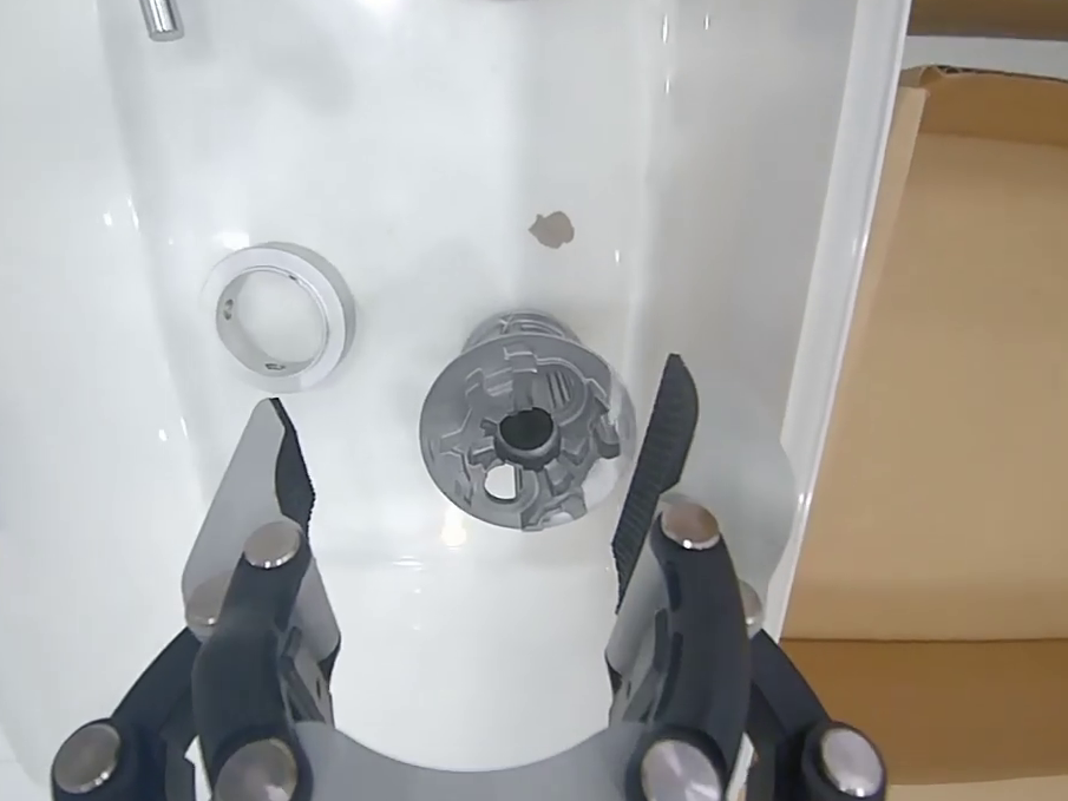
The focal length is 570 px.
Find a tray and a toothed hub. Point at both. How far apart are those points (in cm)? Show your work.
Tray: pixel (856, 100), depth ≈ 9.4 cm
Toothed hub: pixel (525, 455), depth ≈ 15.7 cm
Difference across the image ≈ 9.0 cm
Depth difference = 15.7 - 9.4 = 6.3 cm
Total distance = √(difference across the image² + depth difference²) = √(9.0² + 6.3²) = 11.0 cm
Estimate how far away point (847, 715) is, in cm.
20.9
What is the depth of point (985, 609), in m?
0.240
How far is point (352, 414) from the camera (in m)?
0.218
